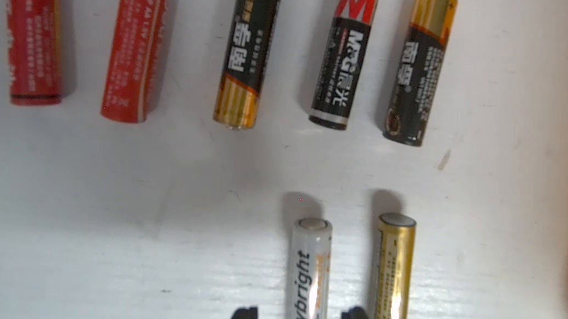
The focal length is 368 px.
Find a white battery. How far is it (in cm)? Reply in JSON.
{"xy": [309, 294], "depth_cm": 12.5}
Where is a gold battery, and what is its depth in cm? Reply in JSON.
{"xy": [393, 286], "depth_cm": 12.9}
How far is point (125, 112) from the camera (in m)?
0.11
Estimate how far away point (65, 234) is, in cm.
12.6
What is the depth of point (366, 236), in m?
0.14
